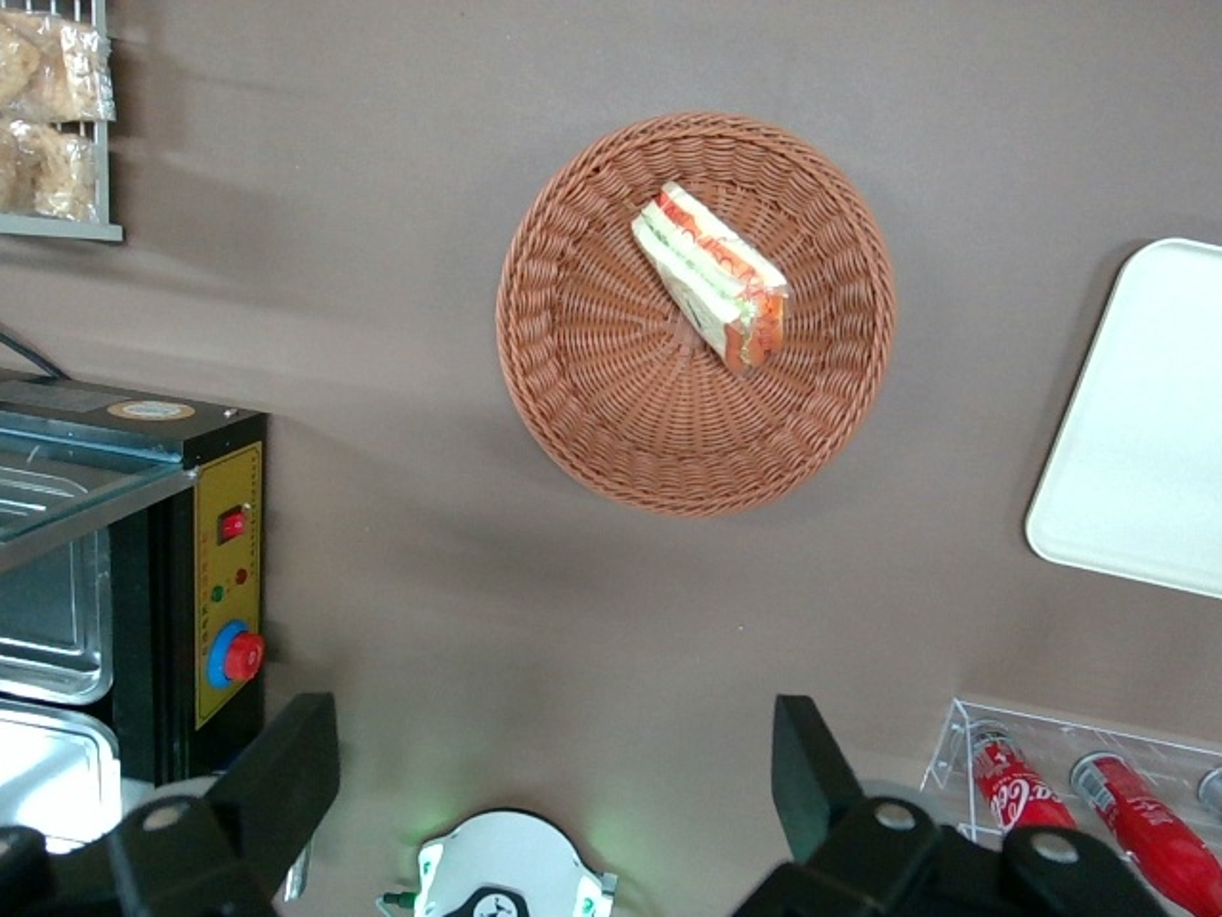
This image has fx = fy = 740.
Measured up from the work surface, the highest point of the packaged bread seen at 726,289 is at 130 millimetres.
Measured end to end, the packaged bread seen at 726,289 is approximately 145 millimetres.
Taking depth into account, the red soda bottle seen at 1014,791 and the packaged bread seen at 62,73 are 920 millimetres apart.
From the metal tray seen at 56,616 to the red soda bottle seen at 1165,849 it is 889 millimetres.
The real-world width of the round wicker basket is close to 292 millimetres.
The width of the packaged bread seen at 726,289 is 63 millimetres.
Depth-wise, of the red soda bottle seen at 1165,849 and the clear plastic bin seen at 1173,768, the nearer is the red soda bottle.
